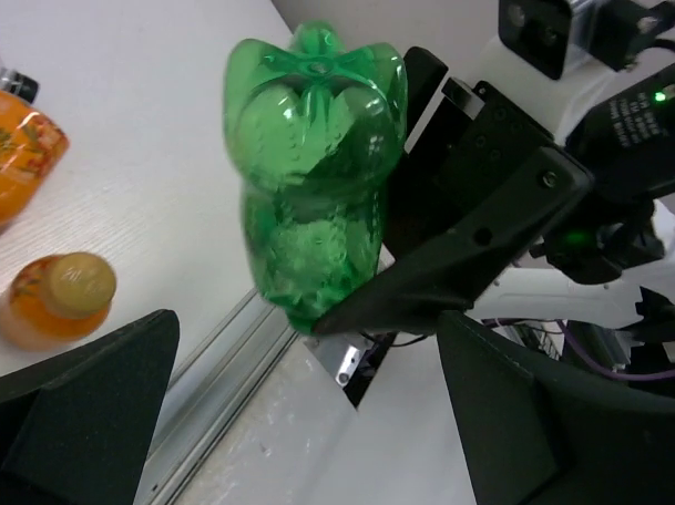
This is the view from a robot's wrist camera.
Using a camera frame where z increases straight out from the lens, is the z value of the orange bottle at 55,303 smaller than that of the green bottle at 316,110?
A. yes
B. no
B
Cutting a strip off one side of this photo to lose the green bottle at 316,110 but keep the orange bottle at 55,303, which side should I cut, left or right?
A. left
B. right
B
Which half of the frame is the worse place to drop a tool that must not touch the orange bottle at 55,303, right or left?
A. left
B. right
A
